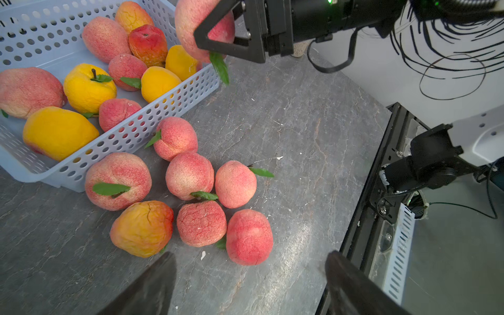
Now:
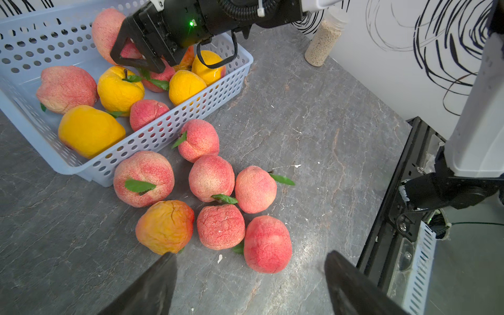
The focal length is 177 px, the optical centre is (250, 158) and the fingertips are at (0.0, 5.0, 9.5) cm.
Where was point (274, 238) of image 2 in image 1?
[254, 230]
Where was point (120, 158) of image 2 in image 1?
[90, 162]
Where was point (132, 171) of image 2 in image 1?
[103, 174]
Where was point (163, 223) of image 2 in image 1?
[139, 225]
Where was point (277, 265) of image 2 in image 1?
[258, 257]
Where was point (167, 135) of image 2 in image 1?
[142, 134]
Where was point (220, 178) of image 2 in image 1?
[196, 175]
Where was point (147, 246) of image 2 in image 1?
[123, 249]
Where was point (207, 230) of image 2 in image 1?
[186, 228]
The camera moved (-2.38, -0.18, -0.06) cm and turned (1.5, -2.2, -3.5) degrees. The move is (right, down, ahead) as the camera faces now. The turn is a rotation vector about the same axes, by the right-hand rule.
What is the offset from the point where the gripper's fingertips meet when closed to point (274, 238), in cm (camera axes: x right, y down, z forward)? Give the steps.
Match in image 1: (254, 230)
Lens distortion: small
Without the rotation = (254, 230) rotated by (-1.5, 2.2, 3.5) degrees = (256, 236)
Parallax in x = 256 - 274 = -18 px
Pixels from centre = 256 - 250 = 6 px
Depth = (focal length · move right - pixels from centre · move ahead) / parallax = (177 · (-2.38) - 6 · (-0.06)) / (-18) = (-421.26 - (-0.36)) / (-18) = -420.9 / (-18) = 23.4 cm
Right of the camera ≈ 3.3 cm
Down from the camera ≈ 9.9 cm
From the fingertips = (right, down, depth) - fingertips = (3.3, 9.9, 23.4) - (0.0, 5.0, 9.5) = (3.3, 4.9, 13.9) cm
If I closed now, would that point be between the fingertips? no
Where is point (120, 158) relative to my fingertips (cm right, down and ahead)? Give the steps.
Match in image 1: (90, 162)
Lens distortion: small
Without the rotation = (90, 162) rotated by (-1.5, 2.2, 3.5) degrees = (102, 157)
Parallax in x = 102 - 120 = -18 px
Pixels from centre = 102 - 250 = -148 px
Depth = (focal length · move right - pixels from centre · move ahead) / parallax = (177 · (-2.38) - (-148) · (-0.06)) / (-18) = (-421.26 - 8.88) / (-18) = -430.14 / (-18) = 23.9 cm
Right of the camera = (x - centre x) · depth / focal length = (120 - 250) · 23.9 / 177 = -17.6 cm
Down from the camera = (y - centre y) · depth / focal length = (158 - 158) · 23.9 / 177 = 0.0 cm
From the fingertips = (right, down, depth) - fingertips = (-17.6, 0.0, 23.9) - (0.0, 5.0, 9.5) = (-17.6, -5.0, 14.4) cm
If I closed now, would that point be between the fingertips? no
